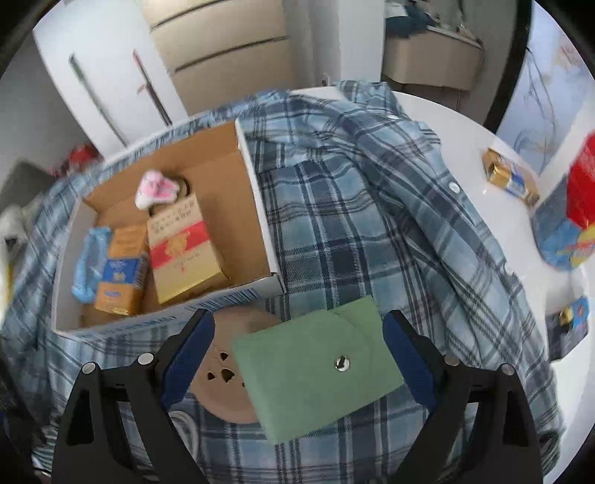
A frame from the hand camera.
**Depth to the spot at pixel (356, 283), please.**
16.1 centimetres

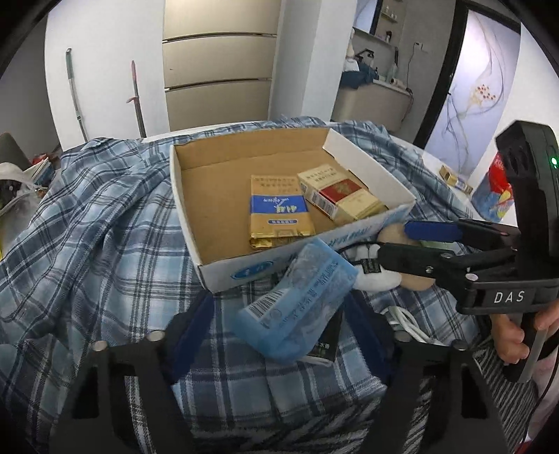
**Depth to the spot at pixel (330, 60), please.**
92.2 centimetres

